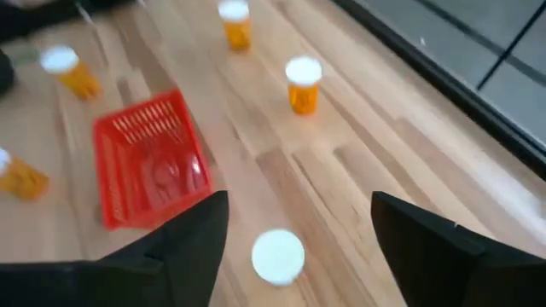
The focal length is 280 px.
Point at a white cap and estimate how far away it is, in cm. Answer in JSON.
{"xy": [277, 250], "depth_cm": 23.8}
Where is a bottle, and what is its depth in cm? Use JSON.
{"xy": [23, 182], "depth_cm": 33.5}
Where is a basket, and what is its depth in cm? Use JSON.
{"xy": [152, 170], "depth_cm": 35.8}
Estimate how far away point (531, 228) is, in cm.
29.4
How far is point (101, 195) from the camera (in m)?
0.286
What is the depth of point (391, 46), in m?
0.438
